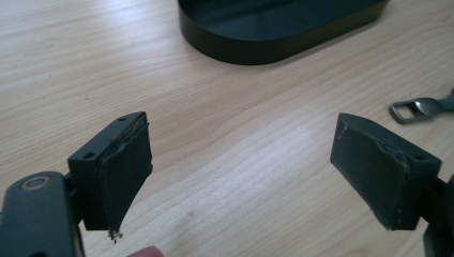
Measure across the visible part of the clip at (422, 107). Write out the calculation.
Physical size ~ 2.0 cm
Edge pixels: (420, 98), (425, 119)
Size in pixels = sqrt((425 - 420)**2 + (119 - 98)**2) = 22 px
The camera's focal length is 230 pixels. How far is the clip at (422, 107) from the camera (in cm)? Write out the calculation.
Distance = focal length * physical size / size in pixels = 230 * 2.0 / 22 = 20.9 cm
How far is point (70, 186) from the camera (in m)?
0.071
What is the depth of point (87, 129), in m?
0.186
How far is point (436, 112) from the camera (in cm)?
20.4
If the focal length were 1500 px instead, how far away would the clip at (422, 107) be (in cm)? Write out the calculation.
Distance = focal length * physical size / size in pixels = 1500 * 2.0 / 22 = 136.4 cm
